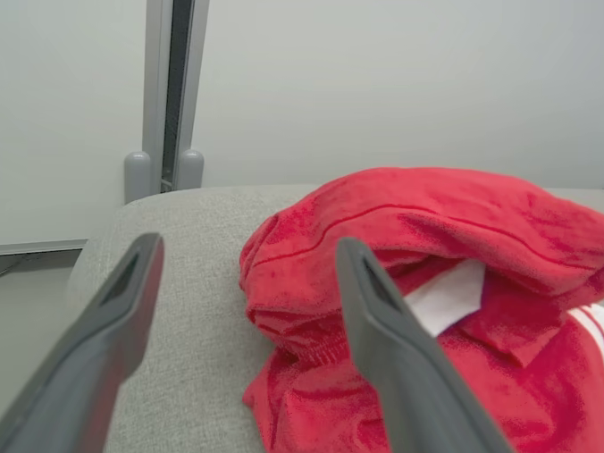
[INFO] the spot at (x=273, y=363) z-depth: 22.2cm
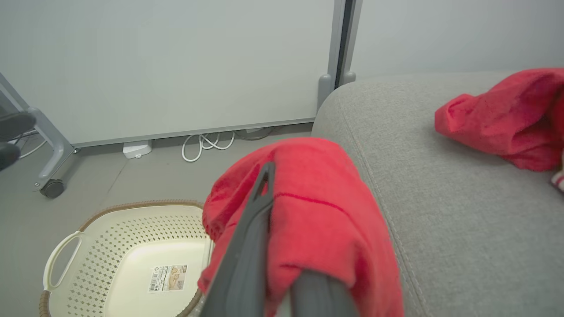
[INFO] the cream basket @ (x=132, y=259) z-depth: 51.9cm
